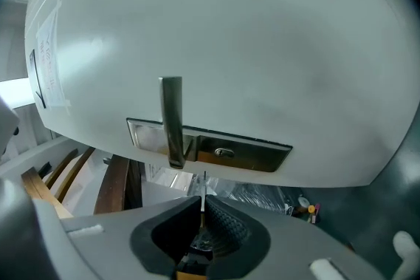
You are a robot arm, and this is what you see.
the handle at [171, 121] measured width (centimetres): 2
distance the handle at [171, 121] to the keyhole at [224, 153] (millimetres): 113
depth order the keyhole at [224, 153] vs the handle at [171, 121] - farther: keyhole
